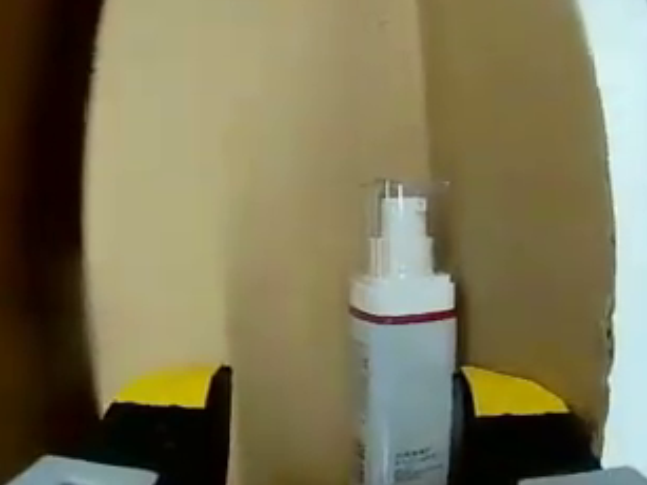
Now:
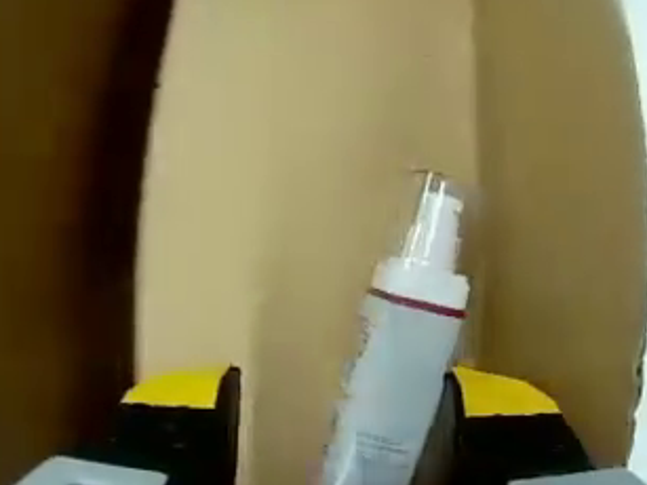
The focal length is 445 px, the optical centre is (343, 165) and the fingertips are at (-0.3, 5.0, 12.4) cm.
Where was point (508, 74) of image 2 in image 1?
[454, 35]
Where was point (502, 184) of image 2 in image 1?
[454, 157]
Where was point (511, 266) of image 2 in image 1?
[467, 240]
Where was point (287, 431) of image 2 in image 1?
[265, 425]
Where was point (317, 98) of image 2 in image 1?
[257, 73]
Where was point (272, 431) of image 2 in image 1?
[250, 425]
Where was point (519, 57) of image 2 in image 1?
[463, 16]
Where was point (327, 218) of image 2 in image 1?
[281, 201]
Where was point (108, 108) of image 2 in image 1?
[44, 101]
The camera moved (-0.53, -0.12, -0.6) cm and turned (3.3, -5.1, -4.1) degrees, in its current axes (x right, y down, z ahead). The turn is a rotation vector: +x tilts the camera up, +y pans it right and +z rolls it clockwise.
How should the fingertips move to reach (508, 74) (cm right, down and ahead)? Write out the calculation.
Match in image 1: (454, 35)
Lens distortion: small
Without the rotation = (454, 35) rotated by (-3.3, 5.1, 4.1) degrees = (503, 69)
Parallax in x = 503 - 508 = -5 px, too small to triangulate
Depth ~ 13.8 cm
Right of the camera ~ 5.5 cm
Down from the camera ~ -3.0 cm
From the fingertips = (right, down, depth) - fingertips = (5.5, -3.0, 13.8) - (-0.3, 5.0, 12.4) = (5.8, -8.0, 1.4) cm
Is that point where the fingertips would close? no
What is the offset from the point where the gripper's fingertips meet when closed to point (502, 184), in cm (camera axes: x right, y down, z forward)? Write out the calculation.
Match in image 1: (454, 157)
Lens distortion: small
Without the rotation = (454, 157) rotated by (-3.3, 5.1, 4.1) degrees = (497, 192)
Parallax in y = 192 - 184 = 8 px, too small to triangulate
Depth ~ 14.1 cm
Right of the camera ~ 5.3 cm
Down from the camera ~ 0.6 cm
From the fingertips = (right, down, depth) - fingertips = (5.3, 0.6, 14.1) - (-0.3, 5.0, 12.4) = (5.6, -4.4, 1.7) cm
Is that point where the fingertips would close? no
